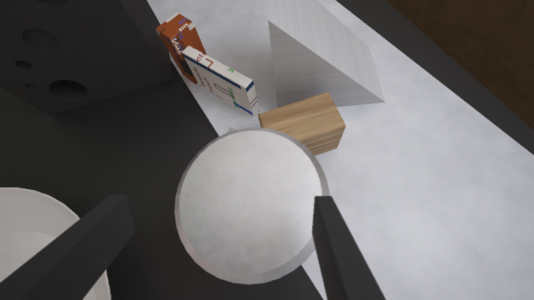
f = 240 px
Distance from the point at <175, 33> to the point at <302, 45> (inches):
5
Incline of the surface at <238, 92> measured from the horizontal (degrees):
90
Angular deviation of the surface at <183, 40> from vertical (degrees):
0
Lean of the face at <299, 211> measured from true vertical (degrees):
90
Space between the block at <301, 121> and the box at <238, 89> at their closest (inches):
1
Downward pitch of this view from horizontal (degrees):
66
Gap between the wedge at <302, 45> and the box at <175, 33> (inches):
3
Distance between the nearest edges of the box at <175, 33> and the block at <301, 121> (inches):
4
